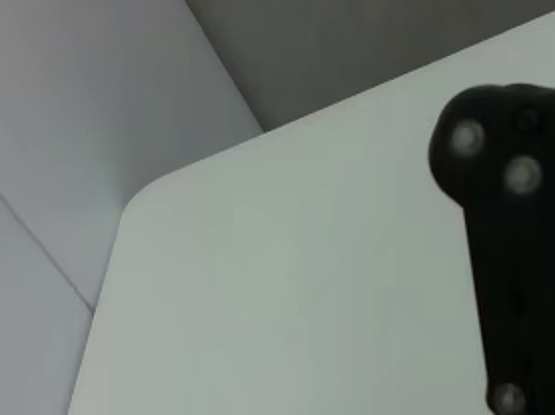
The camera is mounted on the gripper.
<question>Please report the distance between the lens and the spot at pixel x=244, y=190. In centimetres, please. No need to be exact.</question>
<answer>Roughly 68 cm.</answer>
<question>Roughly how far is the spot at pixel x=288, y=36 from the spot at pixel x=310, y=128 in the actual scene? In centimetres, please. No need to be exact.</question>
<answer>My estimate is 19 cm.</answer>
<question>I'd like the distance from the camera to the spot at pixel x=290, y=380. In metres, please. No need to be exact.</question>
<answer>Maybe 0.54 m.</answer>
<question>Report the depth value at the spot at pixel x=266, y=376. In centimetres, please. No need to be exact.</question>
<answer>I'd estimate 55 cm.</answer>
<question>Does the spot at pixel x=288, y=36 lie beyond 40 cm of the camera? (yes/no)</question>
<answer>Yes</answer>
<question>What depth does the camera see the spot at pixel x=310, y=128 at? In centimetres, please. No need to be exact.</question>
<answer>Around 69 cm.</answer>
